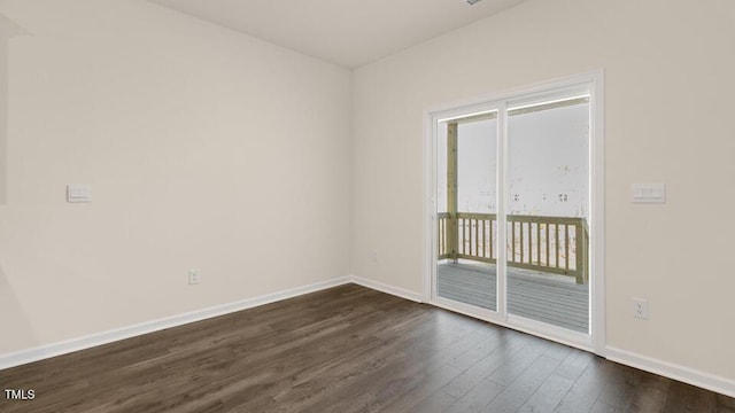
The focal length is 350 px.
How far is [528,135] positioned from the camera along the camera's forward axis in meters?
3.09

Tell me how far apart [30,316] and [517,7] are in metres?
4.48

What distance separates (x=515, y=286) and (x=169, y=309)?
10.4 feet

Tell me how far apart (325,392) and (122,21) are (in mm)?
3226

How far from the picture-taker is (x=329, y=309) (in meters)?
3.58

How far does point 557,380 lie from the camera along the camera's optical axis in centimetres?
222

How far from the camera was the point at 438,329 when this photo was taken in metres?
3.05

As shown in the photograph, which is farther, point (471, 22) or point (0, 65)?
point (471, 22)

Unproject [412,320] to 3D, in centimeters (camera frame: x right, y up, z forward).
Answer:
(43, -108, 327)

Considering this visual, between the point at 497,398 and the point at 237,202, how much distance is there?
2854 millimetres

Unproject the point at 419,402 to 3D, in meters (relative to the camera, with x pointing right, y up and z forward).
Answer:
(0.30, -1.12, 1.99)

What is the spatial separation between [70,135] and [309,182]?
87.3 inches

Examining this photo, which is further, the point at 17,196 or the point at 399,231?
the point at 399,231

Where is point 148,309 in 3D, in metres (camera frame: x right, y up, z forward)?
(-1.90, -0.89, 3.02)

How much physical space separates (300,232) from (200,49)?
6.95ft

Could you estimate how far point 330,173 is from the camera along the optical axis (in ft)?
14.5

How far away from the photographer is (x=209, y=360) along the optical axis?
249 centimetres

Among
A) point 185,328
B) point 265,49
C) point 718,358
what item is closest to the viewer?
point 718,358

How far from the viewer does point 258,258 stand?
12.3 feet

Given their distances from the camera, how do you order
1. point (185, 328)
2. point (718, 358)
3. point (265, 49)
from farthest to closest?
point (265, 49), point (185, 328), point (718, 358)

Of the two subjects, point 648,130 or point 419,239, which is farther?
point 419,239

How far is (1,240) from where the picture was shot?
2.38m

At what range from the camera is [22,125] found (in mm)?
2434
